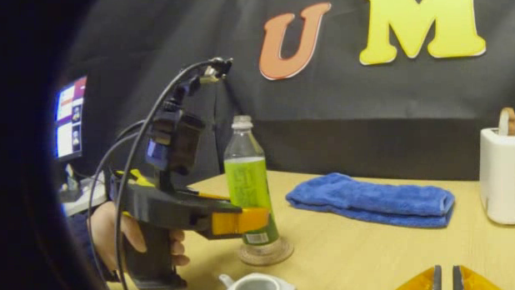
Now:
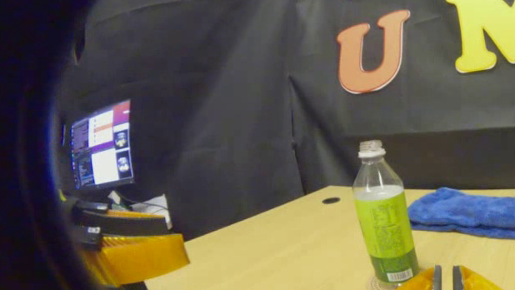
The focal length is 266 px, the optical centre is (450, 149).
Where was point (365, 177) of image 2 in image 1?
[233, 147]
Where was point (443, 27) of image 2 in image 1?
[356, 20]
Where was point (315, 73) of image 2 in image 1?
[240, 58]
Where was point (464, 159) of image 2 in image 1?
[357, 147]
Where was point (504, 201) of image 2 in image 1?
[382, 187]
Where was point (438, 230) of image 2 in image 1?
[316, 210]
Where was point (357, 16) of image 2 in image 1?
[287, 5]
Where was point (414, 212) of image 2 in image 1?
[298, 191]
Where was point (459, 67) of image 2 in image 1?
[362, 58]
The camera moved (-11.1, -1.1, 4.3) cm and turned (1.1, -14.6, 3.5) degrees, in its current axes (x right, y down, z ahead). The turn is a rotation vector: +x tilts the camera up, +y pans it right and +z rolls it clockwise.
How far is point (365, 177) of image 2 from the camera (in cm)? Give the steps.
In image 1: (233, 147)
Lens distortion: too large to triangulate
Depth by eye ≈ 27.5 cm
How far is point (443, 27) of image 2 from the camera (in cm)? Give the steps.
In image 1: (356, 20)
Lens distortion: too large to triangulate
Depth by eye ≈ 69.5 cm
